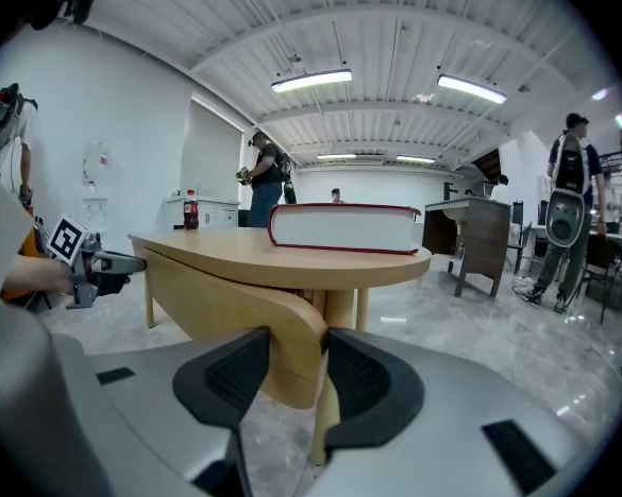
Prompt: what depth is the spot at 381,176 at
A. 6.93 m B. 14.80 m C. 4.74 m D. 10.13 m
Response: C

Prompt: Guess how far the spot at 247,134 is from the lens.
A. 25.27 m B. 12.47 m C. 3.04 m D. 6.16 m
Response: C

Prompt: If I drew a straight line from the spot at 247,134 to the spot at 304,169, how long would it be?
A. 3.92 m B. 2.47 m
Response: B

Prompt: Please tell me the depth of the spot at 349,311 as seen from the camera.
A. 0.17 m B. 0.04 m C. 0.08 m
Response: A

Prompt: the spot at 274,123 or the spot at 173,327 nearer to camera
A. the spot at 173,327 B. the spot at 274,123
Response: A

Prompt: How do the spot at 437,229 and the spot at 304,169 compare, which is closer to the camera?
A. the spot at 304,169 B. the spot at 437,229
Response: B

